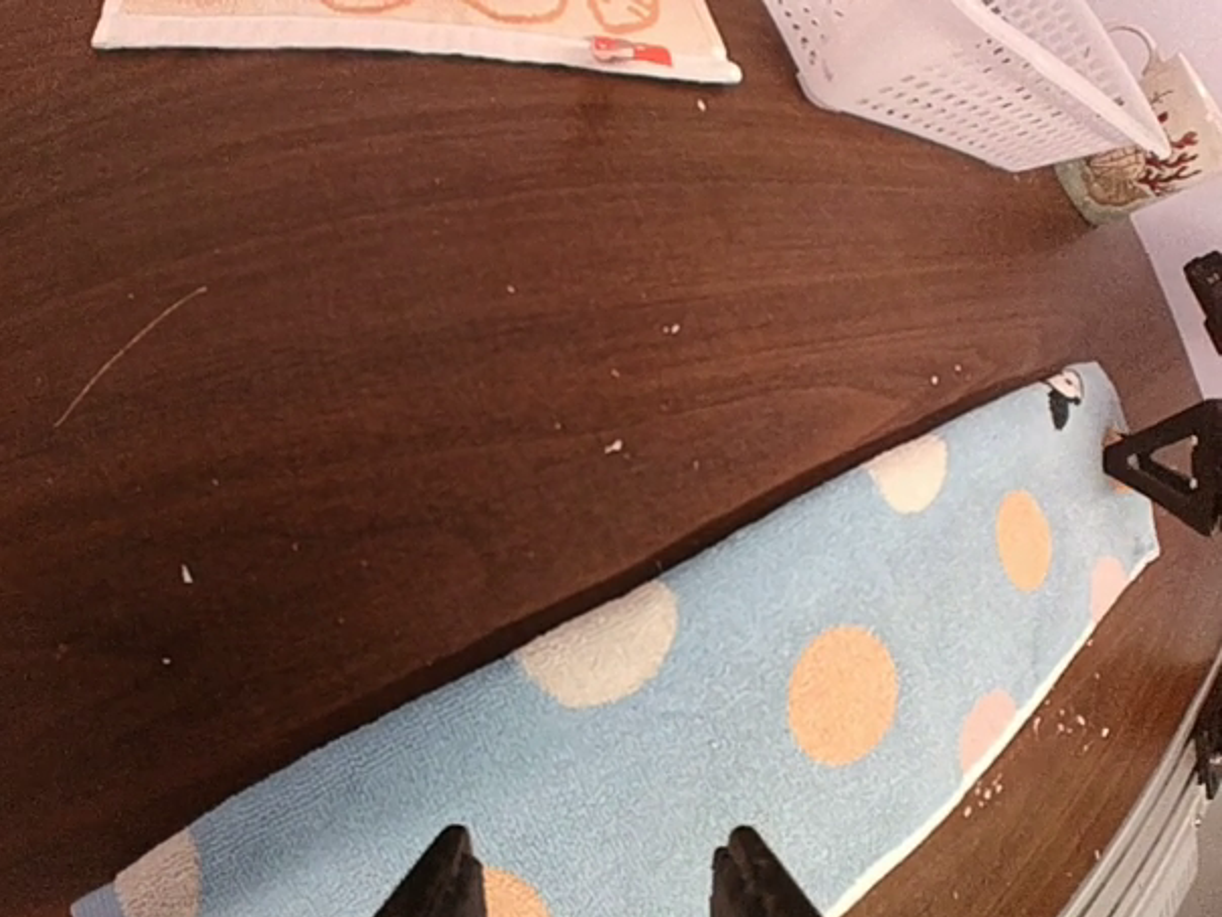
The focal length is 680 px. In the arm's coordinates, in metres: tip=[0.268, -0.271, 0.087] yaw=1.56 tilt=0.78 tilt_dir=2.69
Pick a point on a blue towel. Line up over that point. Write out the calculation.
Blue towel: at (814, 683)
Spot straight below the gripper: (490, 790)
Gap right in the image ≈ 0.101 m
Gap up in the image ≈ 0.026 m
Image right, in the arm's axes = (cos(yaw), sin(yaw)) = (cos(1.56), sin(1.56)) = (0.011, 1.000)
Image up, in the arm's axes = (-sin(yaw), cos(yaw)) = (-1.000, 0.011)
Move = gap right * image right + gap up * image up = 0.101 * (0.011, 1.000) + 0.026 * (-1.000, 0.011) = (-0.025, 0.101) m
New position = tip + move = (0.268, -0.271) + (-0.025, 0.101) = (0.243, -0.170) m
Distance to move = sqrt((-0.025)^2 + 0.101^2) = 0.104 m
Lined up to begin with (within 0.02 m)? 0.104 >= 0.02, so no
